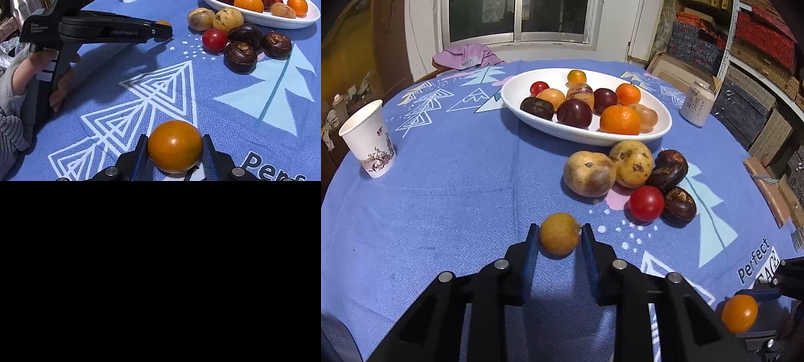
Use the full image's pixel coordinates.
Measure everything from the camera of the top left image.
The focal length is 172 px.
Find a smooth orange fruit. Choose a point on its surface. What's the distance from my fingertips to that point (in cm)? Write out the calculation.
Where the fingertips would meet: at (177, 143), depth ~ 12.9 cm
Smooth orange fruit: at (175, 145), depth ~ 10.2 cm
Forward = object depth - fingertip depth = 10.2 - 12.9 = -2.7 cm
Right of the fingertips ~ -0.2 cm
Down from the fingertips ~ -0.6 cm
Total distance = sqrt(forward**2 + right**2 + down**2) = sqrt((-2.7)**2 + (-0.2)**2 + (-0.6)**2) = 2.8 cm
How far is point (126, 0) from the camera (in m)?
0.391
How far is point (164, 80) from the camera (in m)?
0.192
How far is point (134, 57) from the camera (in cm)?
22.7
